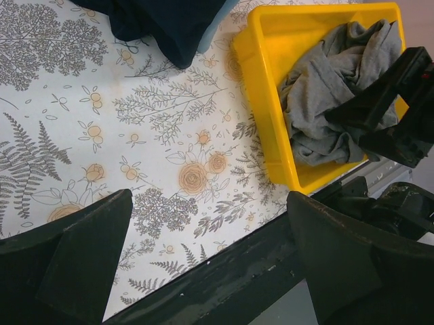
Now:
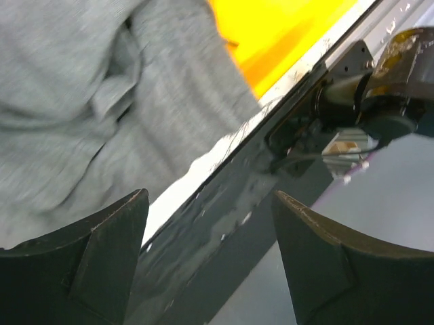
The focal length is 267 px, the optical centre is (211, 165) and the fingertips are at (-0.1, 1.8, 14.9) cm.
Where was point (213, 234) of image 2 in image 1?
[248, 272]
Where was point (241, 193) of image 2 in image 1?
[273, 248]
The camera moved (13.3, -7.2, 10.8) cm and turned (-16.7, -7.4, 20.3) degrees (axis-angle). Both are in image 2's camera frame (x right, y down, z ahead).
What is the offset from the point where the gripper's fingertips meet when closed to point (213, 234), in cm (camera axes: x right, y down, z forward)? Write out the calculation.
Same point in image 1: (248, 272)
Lens distortion: small
Without the rotation = (248, 272) rotated by (16.7, 7.4, -20.3) degrees = (301, 168)
Parallax in x = 301 - 213 = 88 px
Pixels from centre = 301 - 211 = 90 px
Depth = (focal length · move right - pixels from centre · move ahead) / parallax = (267 · 13.3 - 90 · 10.8) / 88 = (3551.1 - 972) / 88 = 2579.1 / 88 = 29.3 cm
Right of the camera ≈ 0.3 cm
Down from the camera ≈ 7.7 cm
Offset = (right, down, depth) - fingertips = (0.3, 7.7, 29.3) - (-0.1, 1.8, 14.9) = (0.4, 5.9, 14.4) cm
Between the fingers? no
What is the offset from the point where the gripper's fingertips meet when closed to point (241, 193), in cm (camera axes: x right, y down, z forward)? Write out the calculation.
Same point in image 1: (273, 248)
Lens distortion: small
Without the rotation = (273, 248) rotated by (16.7, 7.4, -20.3) degrees = (319, 138)
Parallax in x = 319 - 241 = 78 px
Pixels from centre = 319 - 211 = 108 px
Depth = (focal length · move right - pixels from centre · move ahead) / parallax = (267 · 13.3 - 108 · 10.8) / 78 = (3551.1 - 1166.4) / 78 = 2384.7 / 78 = 30.6 cm
Right of the camera = (x - centre x) · depth / focal length = (241 - 211) · 30.6 / 267 = 3.4 cm
Down from the camera = (y - centre y) · depth / focal length = (193 - 165) · 30.6 / 267 = 3.2 cm
Offset = (right, down, depth) - fingertips = (3.4, 3.2, 30.6) - (-0.1, 1.8, 14.9) = (3.5, 1.4, 15.7) cm
Between the fingers? no
